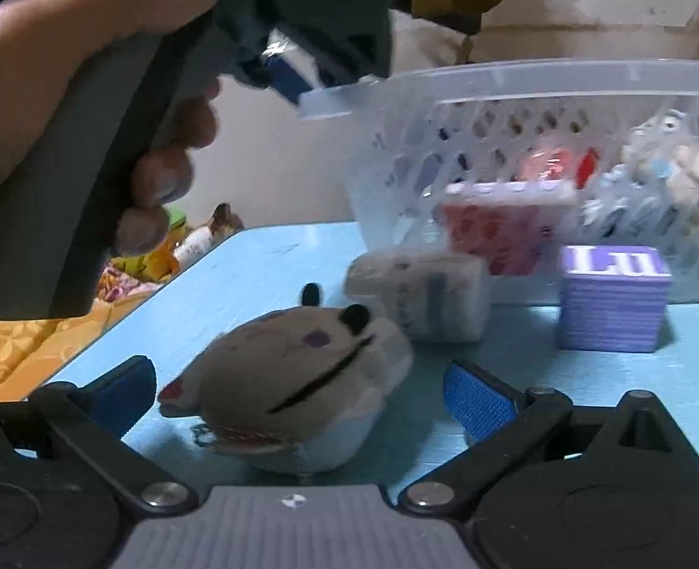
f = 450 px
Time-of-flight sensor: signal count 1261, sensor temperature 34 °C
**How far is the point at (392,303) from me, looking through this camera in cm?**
21.8 centimetres.

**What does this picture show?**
A gripper is open around a small grey plush toy on a light blue table, with a plastic basket behind it and a hand holding a dark device above.

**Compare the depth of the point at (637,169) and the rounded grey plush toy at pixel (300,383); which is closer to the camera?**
The rounded grey plush toy at pixel (300,383).

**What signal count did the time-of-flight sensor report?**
1261

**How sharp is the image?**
Somewhat soft and grainy

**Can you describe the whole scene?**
A light blue tabletop holds a grey plush toy, a whitish object lying behind it and a purple block with white letters. A translucent plastic basket with items inside stands at the back, and colourful fabric is visible to the left. A hand grips a dark device at the upper left, and dark gripper jaws with blue pads frame the bottom.

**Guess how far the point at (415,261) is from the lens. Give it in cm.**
22.1 centimetres.

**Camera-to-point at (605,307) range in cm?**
18.7 centimetres.

